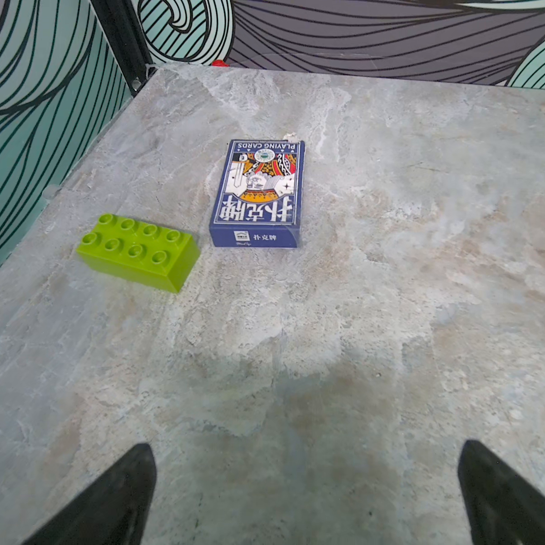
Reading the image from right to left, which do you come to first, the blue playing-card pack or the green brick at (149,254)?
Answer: The blue playing-card pack.
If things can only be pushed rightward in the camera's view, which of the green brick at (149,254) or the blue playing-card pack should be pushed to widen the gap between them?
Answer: The blue playing-card pack.
